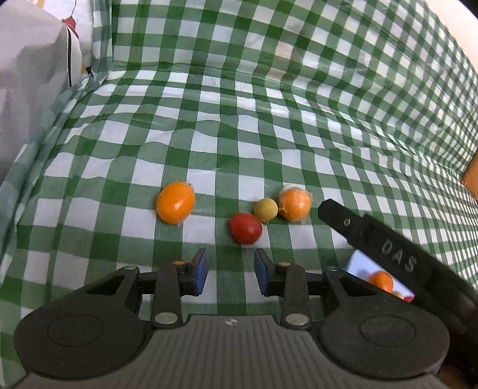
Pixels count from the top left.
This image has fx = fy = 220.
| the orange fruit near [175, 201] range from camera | 20 centimeters |
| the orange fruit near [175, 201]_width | 4 centimeters |
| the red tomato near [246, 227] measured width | 3 centimeters |
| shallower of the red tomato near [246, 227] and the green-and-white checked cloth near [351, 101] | The red tomato |
